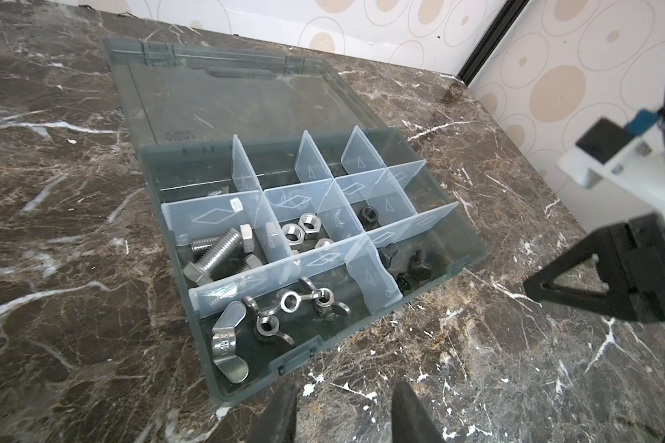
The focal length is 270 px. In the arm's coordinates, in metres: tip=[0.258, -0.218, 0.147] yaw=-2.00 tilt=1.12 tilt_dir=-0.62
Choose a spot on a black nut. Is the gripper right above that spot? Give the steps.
Black nut: at (368, 214)
Where the gripper would land: (275, 424)
Gap right in the picture ≈ 0.083 m
Gap up in the picture ≈ 0.205 m
Picture right, in the arm's axes = (cos(yaw), sin(yaw)) = (cos(-2.00), sin(-2.00)) = (-0.416, -0.909)
Picture up, in the arm's axes = (-sin(yaw), cos(yaw)) = (0.909, -0.416)
Move = gap right * picture right + gap up * picture up = 0.083 * (-0.416, -0.909) + 0.205 * (0.909, -0.416) = (0.152, -0.161) m
New position = tip + move = (0.258, -0.218) + (0.152, -0.161) = (0.410, -0.379) m
Length of the move = sqrt(0.152^2 + (-0.161)^2) = 0.221 m
Lined up (within 0.02 m)? 0.221 >= 0.02, so no
